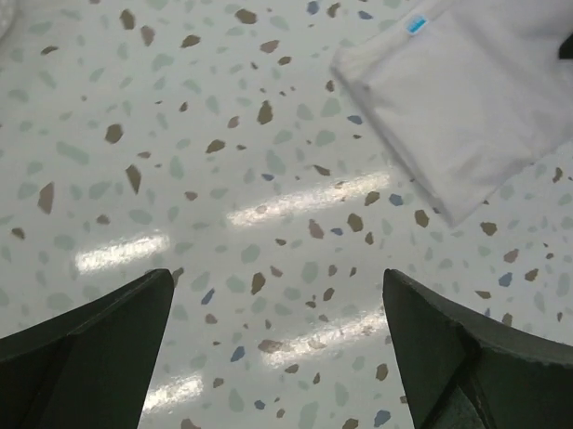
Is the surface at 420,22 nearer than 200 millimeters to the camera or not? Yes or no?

No

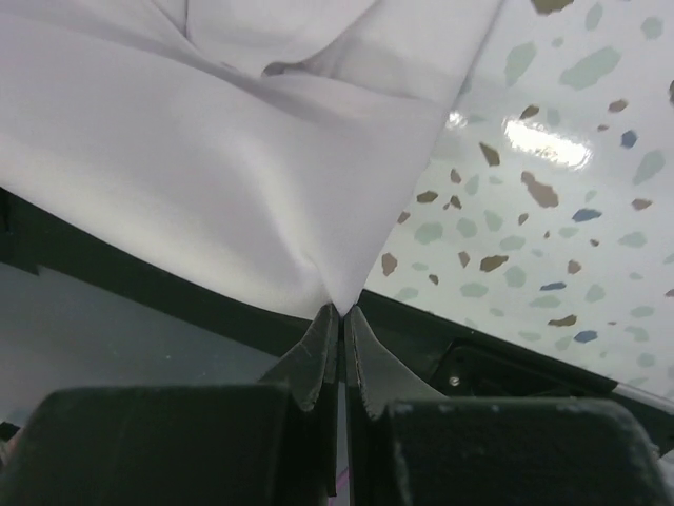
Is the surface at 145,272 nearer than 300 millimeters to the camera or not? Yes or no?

No

